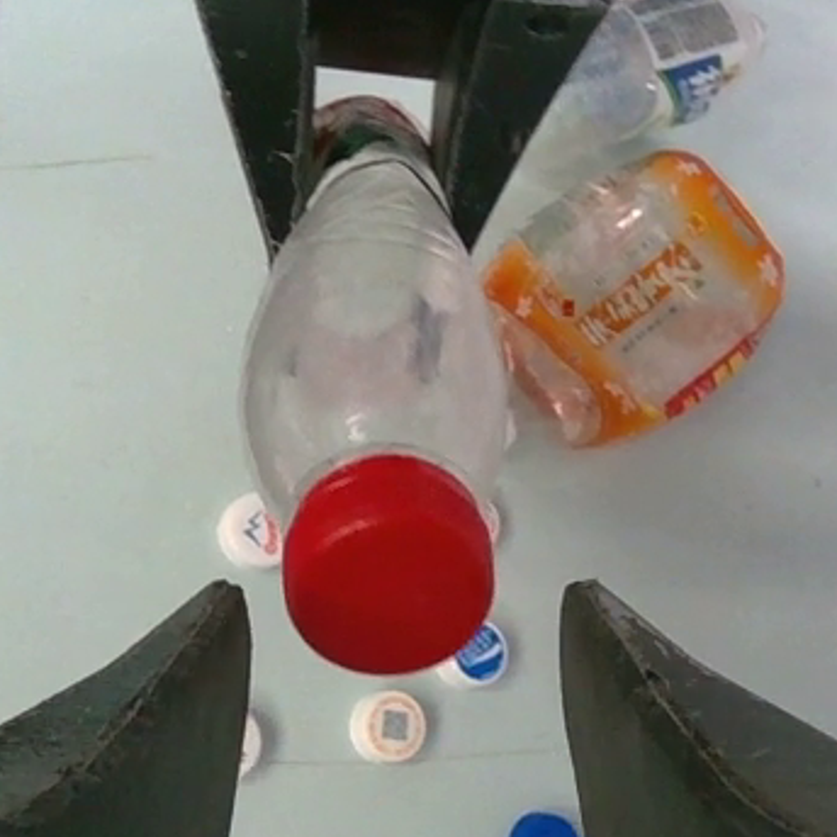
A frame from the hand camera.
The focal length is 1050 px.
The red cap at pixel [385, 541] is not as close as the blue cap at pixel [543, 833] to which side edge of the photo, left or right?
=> right
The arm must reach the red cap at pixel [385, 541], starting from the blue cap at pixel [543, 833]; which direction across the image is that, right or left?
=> left
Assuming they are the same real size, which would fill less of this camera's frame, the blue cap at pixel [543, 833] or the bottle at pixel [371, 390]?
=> the blue cap
